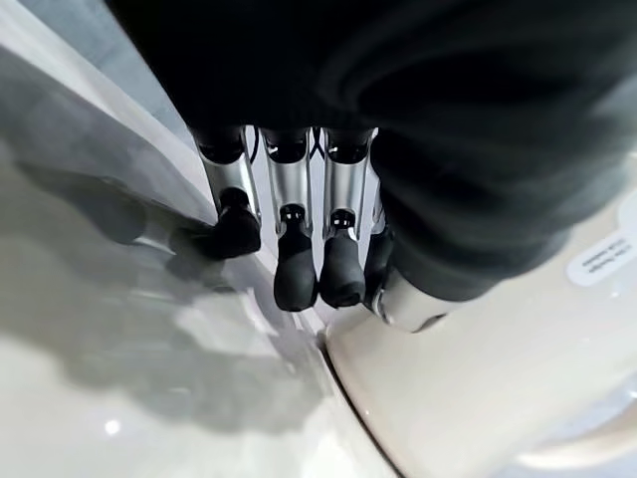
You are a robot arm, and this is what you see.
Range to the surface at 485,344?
Looks like 131 mm.
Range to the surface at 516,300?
Looks like 127 mm.
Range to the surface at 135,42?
Looks like 61 mm.
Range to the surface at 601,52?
Looks like 37 mm.
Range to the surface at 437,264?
Looks like 77 mm.
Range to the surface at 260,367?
Looks like 92 mm.
